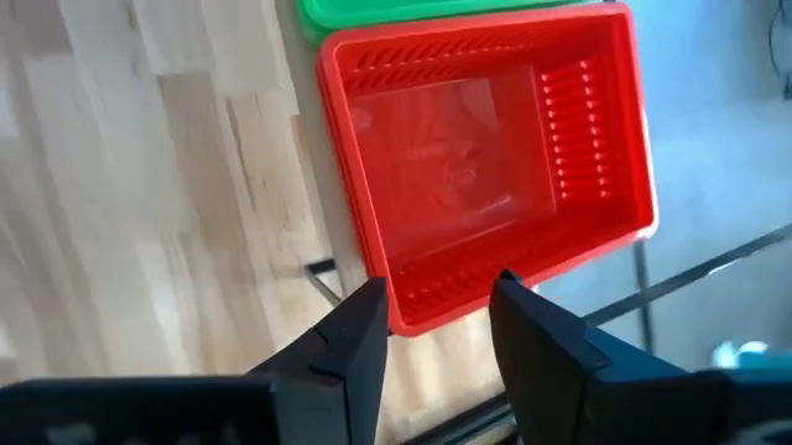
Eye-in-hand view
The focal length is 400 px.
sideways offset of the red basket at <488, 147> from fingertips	3.9 cm right
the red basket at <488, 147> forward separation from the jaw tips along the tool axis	13.6 cm
